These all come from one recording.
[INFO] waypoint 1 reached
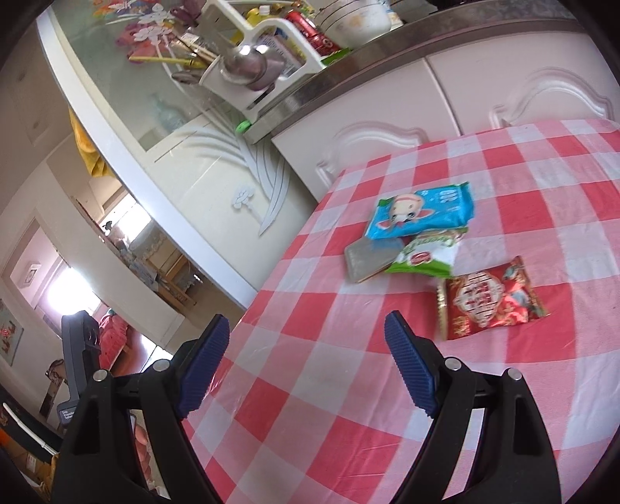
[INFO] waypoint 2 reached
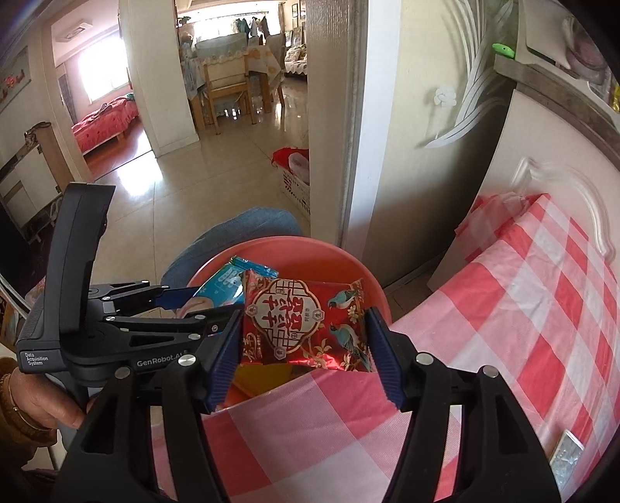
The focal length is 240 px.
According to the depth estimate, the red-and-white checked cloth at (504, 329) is 131 mm from the camera.
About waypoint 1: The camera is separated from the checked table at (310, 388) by 179 mm.
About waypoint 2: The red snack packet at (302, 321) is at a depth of 110 mm.
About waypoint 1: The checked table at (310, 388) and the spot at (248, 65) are 493 mm apart.
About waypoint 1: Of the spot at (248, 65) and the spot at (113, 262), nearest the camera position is the spot at (248, 65).
